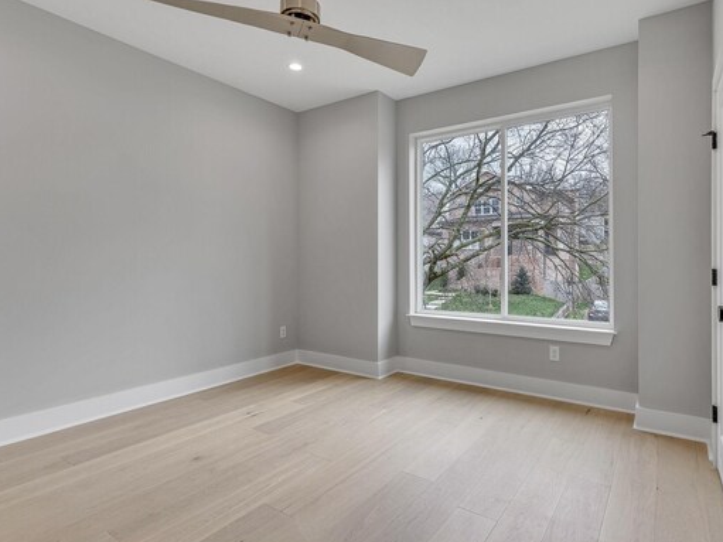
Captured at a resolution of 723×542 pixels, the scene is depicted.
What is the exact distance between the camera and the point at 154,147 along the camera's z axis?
3.42 m

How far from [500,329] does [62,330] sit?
10.6 ft

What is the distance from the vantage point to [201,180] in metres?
3.74

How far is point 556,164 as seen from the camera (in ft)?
11.0

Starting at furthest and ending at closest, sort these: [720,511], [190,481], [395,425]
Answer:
[395,425], [190,481], [720,511]

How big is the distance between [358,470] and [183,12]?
2.98 metres

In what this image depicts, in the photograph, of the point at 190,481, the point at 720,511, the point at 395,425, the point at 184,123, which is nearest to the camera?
the point at 720,511

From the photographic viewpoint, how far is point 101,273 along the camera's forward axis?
10.3 feet

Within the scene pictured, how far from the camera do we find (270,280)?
4.36 m

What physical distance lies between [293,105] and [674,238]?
3.60m

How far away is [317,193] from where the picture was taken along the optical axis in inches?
175

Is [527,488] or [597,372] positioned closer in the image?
[527,488]

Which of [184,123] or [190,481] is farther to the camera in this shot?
[184,123]

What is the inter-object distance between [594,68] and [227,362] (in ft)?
12.9

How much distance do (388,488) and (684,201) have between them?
2.43 m

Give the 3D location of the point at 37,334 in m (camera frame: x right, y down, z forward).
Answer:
(-2.06, 0.41, 2.86)

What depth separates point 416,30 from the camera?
2872 mm

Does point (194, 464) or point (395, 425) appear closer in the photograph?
point (194, 464)

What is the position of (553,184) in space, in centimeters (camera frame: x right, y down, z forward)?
(160, -72, 337)

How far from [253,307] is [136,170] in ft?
5.16

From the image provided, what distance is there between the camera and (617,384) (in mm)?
2993

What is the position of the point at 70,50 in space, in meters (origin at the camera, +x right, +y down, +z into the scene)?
(-1.94, -1.48, 2.96)

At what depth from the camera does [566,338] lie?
318 centimetres
